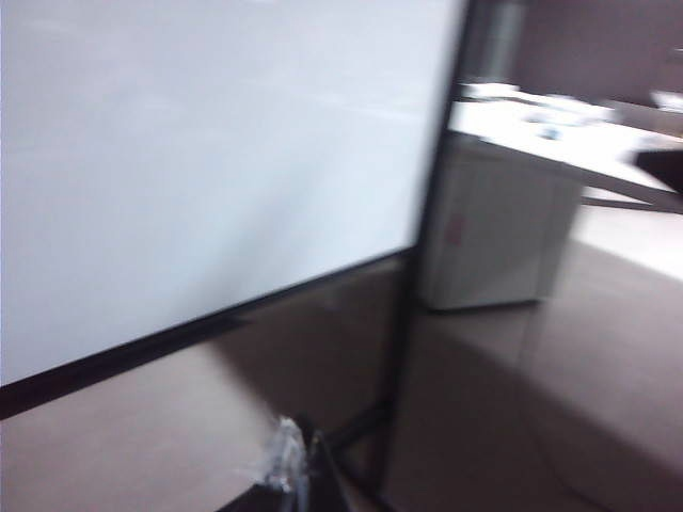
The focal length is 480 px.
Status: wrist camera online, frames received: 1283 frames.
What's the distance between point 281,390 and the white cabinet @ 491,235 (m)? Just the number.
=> 0.87
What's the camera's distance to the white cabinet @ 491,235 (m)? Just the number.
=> 1.67
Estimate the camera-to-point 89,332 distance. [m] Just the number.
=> 0.45
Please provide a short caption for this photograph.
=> A blurred indoor view shows a large framed board standing near a table.
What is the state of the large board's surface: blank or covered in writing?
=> Apparently blank
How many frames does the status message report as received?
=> The status message reports 1283 frames received.
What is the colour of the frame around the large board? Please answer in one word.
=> Black
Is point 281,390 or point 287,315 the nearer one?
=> point 281,390
